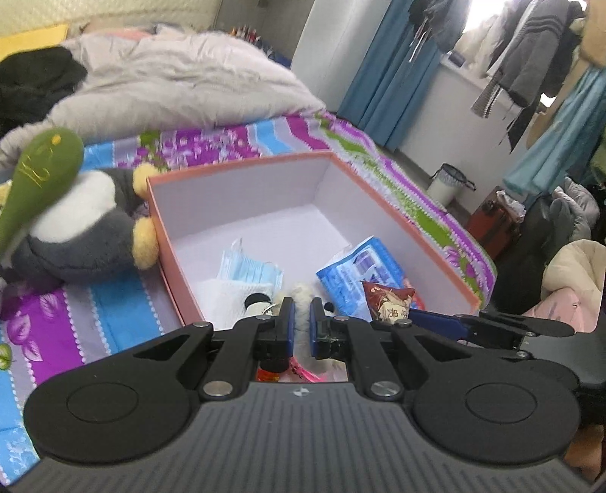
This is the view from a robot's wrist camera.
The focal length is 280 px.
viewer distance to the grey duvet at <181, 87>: 54.9 cm
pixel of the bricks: not in frame
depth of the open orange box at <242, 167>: 38.0 cm
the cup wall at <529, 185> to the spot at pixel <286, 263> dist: cup wall not visible
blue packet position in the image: <360, 269>
